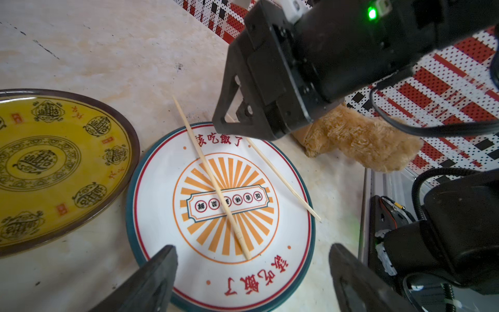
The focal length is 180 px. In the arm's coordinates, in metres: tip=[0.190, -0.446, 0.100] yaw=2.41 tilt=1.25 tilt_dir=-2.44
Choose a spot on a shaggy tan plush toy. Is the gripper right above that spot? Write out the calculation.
Shaggy tan plush toy: at (368, 140)
Where the gripper would land: (217, 280)
Offset right in the picture: about 0.164 m
Offset up in the picture: about 0.146 m
Picture right, in the arm's axes = (cos(yaw), sin(yaw)) = (cos(2.41), sin(2.41)) = (-0.744, 0.668)
Picture up, in the arm's axes = (-sin(yaw), cos(yaw)) = (-0.668, -0.744)
Move = offset right * picture right + offset up * picture up = 0.164 * (-0.744, 0.668) + 0.146 * (-0.668, -0.744) = (-0.220, 0.001) m
Target = tip + move = (0.190, -0.446) + (-0.220, 0.001) = (-0.030, -0.445) m
Distance to move = sqrt((-0.220)^2 + 0.001^2) = 0.220 m
Lined up (within 0.02 m)? 0.220 >= 0.02, so no
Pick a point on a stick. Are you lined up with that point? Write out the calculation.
Stick: at (234, 225)
Where the gripper would land: (217, 280)
Offset right in the picture: about 0.013 m
Offset up in the picture: about 0.047 m
Picture right, in the arm's axes = (cos(yaw), sin(yaw)) = (cos(2.41), sin(2.41)) = (-0.744, 0.668)
Picture up, in the arm's axes = (-sin(yaw), cos(yaw)) = (-0.668, -0.744)
Move = offset right * picture right + offset up * picture up = 0.013 * (-0.744, 0.668) + 0.047 * (-0.668, -0.744) = (-0.041, -0.026) m
Target = tip + move = (0.190, -0.446) + (-0.041, -0.026) = (0.149, -0.472) m
Distance to move = sqrt((-0.041)^2 + (-0.026)^2) = 0.049 m
Lined up (within 0.02 m)? 0.049 >= 0.02, so no
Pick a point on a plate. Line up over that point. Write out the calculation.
Plate: at (70, 151)
Where the gripper would land: (217, 280)
Offset right in the picture: about -0.155 m
Offset up in the picture: about 0.088 m
Picture right, in the arm's axes = (cos(yaw), sin(yaw)) = (cos(2.41), sin(2.41)) = (-0.744, 0.668)
Picture up, in the arm's axes = (-sin(yaw), cos(yaw)) = (-0.668, -0.744)
Move = offset right * picture right + offset up * picture up = -0.155 * (-0.744, 0.668) + 0.088 * (-0.668, -0.744) = (0.057, -0.169) m
Target = tip + move = (0.190, -0.446) + (0.057, -0.169) = (0.247, -0.615) m
Distance to move = sqrt(0.057^2 + (-0.169)^2) = 0.178 m
Lined up before the move (within 0.02 m)? 0.178 >= 0.02, so no
